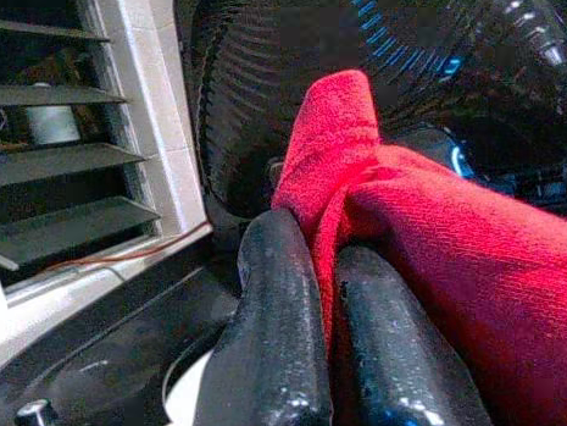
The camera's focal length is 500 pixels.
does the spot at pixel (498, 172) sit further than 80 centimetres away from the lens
No
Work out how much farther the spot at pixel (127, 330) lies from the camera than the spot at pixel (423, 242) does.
49.5 centimetres
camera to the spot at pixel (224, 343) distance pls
6.4 centimetres
